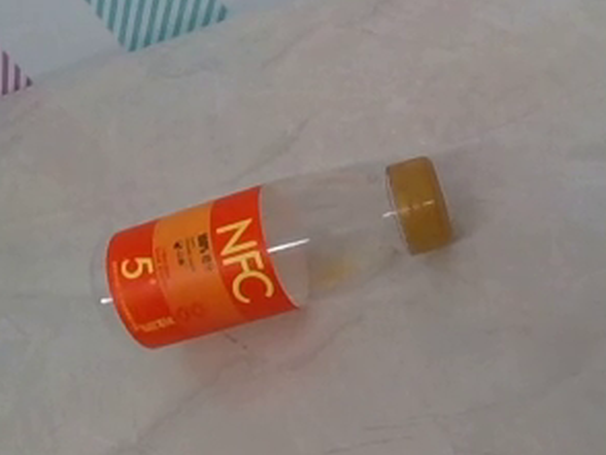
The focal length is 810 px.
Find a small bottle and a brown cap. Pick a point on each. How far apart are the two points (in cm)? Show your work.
Small bottle: pixel (246, 256), depth ≈ 34.1 cm
Brown cap: pixel (415, 188), depth ≈ 33.8 cm
Gap in the image plane ≈ 7.6 cm
Depth gap = 34.1 - 33.8 = 0.3 cm
Distance = √(gap in the image plane² + depth gap²) = √(7.6² + 0.3²) = 7.6 cm
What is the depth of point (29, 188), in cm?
54.2
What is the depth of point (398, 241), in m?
0.352
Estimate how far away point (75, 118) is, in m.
0.563
